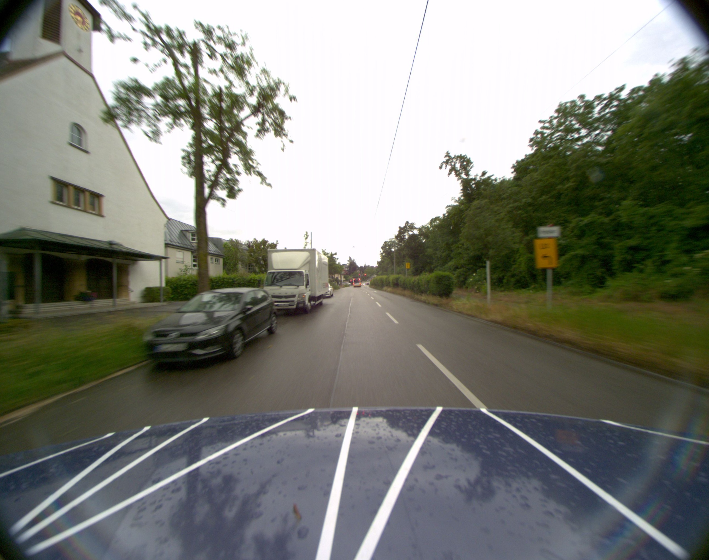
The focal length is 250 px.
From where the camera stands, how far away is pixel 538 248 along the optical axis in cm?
743

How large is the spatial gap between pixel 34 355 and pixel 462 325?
33.7ft

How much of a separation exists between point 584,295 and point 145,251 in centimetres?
2704

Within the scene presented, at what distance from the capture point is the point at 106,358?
15.5 ft

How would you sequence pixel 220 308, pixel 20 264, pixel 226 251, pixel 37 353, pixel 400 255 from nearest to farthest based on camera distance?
pixel 37 353 → pixel 220 308 → pixel 20 264 → pixel 226 251 → pixel 400 255

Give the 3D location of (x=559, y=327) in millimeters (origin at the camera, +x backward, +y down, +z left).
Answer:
(-6348, 1132, -5198)

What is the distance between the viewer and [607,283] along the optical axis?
12.0m

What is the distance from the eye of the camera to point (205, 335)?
182 inches

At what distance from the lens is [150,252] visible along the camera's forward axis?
58.4 ft

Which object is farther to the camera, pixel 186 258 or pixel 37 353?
pixel 186 258

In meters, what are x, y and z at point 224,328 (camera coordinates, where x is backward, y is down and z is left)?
(-4.94, 0.91, 2.61)

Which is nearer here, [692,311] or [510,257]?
[692,311]

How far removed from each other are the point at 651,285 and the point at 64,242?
2674 cm

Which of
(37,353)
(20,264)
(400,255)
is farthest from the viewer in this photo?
(400,255)

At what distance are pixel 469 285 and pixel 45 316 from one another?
26470 mm

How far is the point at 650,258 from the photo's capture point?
11.3m

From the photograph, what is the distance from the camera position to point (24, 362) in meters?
3.85

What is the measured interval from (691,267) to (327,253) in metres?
45.3

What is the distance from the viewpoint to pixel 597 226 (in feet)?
44.0

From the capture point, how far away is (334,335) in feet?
25.6

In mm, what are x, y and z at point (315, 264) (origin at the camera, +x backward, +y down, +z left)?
(-13037, -933, 2108)

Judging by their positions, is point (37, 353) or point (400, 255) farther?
point (400, 255)

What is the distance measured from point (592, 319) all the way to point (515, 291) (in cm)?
1489
